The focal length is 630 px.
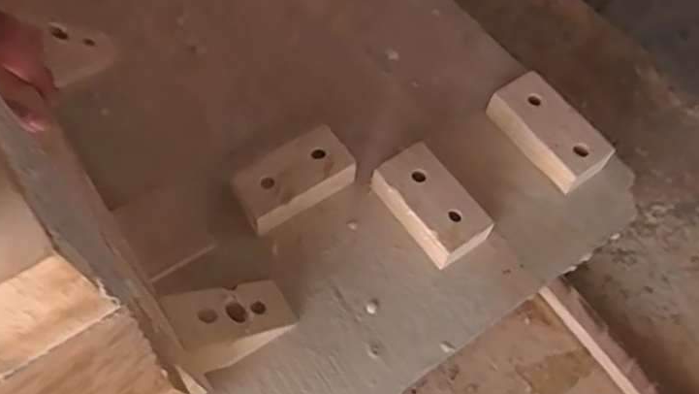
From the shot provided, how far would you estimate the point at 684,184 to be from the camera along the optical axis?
483 millimetres

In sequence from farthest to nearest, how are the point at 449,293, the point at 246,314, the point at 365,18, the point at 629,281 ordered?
the point at 365,18 > the point at 629,281 > the point at 449,293 > the point at 246,314

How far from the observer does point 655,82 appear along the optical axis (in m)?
0.529

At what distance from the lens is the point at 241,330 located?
34.4 cm

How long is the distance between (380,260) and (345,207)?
0.145 ft

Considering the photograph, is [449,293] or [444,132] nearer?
[449,293]

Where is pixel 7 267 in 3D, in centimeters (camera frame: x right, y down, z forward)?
(-5.1, 1.1, 9.4)

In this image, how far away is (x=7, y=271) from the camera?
9.4 centimetres

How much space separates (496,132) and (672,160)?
152 mm

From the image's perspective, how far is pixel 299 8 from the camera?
50.4 centimetres

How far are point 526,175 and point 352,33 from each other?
0.176 meters

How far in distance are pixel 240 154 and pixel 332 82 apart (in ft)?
0.316

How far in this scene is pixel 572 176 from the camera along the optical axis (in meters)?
0.420

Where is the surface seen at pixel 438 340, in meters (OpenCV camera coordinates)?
(0.054, 0.086, 0.380)

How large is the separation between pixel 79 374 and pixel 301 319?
10.27 inches

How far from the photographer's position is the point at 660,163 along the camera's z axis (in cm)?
49.2

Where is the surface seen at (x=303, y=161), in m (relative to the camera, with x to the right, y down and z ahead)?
(-0.029, -0.023, 0.406)

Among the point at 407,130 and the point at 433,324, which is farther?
the point at 407,130

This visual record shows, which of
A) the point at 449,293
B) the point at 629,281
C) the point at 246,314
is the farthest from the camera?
the point at 629,281

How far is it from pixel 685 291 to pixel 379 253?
22.4 cm

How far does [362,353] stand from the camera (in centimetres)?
37.5

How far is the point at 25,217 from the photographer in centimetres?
9.5

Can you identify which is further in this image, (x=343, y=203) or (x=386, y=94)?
(x=386, y=94)
